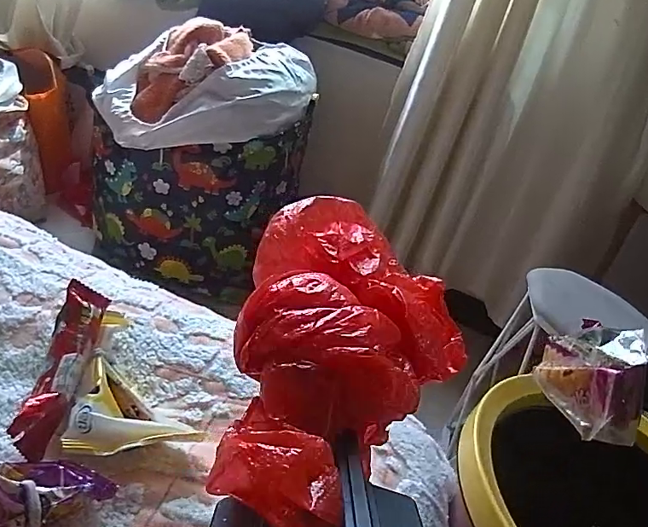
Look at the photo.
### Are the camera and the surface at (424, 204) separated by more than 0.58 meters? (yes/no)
Yes.

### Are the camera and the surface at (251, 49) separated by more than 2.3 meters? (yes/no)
No.

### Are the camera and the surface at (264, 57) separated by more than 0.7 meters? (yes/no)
Yes.

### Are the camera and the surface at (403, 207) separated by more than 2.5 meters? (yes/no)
No.

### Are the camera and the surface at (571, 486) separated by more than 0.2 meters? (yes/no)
Yes.

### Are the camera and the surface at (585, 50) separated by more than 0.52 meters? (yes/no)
Yes.

